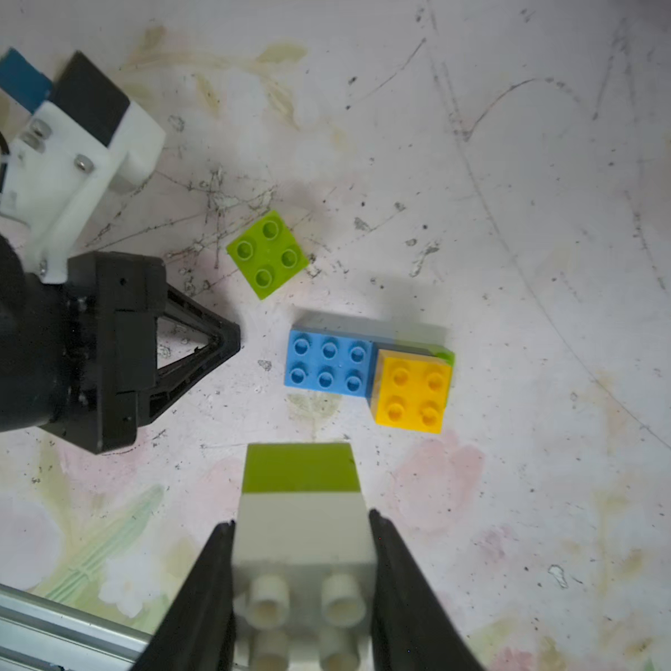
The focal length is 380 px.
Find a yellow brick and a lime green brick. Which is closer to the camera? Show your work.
Yellow brick: at (413, 393), depth ≈ 17.8 cm
Lime green brick: at (297, 468), depth ≈ 10.4 cm
Comparison: 10.4 < 17.8
Closer to the camera: lime green brick
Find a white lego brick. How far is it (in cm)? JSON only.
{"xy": [303, 528], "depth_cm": 8.7}
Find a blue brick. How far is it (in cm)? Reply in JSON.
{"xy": [327, 364], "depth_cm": 21.9}
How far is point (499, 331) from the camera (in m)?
0.231
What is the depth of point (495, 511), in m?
0.247
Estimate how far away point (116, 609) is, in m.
0.267
